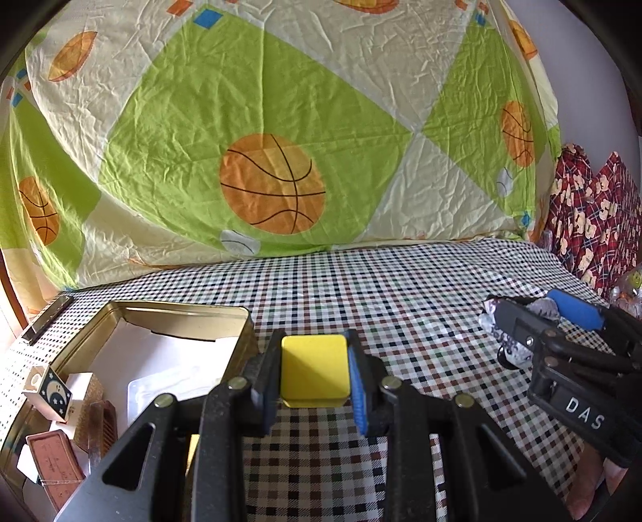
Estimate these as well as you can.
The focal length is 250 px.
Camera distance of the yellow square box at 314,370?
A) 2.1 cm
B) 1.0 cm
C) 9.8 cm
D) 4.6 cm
C
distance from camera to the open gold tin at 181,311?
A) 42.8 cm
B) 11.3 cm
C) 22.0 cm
C
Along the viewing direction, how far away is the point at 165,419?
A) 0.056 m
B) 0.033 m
A
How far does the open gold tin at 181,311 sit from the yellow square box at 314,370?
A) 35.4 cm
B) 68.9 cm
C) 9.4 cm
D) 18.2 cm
D
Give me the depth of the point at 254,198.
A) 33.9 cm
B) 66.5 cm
A
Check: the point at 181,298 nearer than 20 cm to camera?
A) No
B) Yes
A
